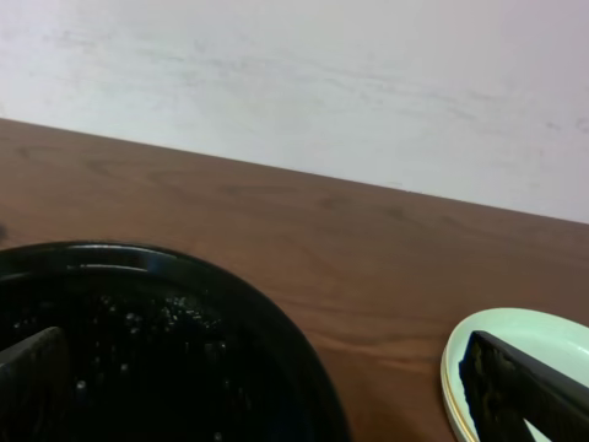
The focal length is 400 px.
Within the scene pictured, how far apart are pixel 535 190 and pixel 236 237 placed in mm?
466

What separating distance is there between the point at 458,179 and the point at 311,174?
22.1 centimetres

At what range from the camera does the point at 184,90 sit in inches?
22.72

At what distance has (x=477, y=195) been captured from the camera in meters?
0.631

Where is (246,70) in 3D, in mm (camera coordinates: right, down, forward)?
(-70, -213, 560)

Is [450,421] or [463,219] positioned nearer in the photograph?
[450,421]

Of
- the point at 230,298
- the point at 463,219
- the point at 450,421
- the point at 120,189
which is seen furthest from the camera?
the point at 463,219

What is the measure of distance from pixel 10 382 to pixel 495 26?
617 mm

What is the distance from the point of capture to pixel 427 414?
287 mm

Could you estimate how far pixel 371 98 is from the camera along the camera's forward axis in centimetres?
57.2

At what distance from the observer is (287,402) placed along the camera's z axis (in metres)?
0.269

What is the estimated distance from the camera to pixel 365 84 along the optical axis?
56.3cm

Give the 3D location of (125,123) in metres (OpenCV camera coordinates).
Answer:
(-0.267, -0.155, 0.608)

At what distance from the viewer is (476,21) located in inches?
20.63

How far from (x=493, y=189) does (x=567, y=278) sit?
0.181 meters

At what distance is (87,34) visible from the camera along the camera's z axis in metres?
0.549

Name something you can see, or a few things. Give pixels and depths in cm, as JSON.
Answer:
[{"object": "plain white wall", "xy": [365, 85], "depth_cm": 56.4}]

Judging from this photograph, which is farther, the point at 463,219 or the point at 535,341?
the point at 463,219
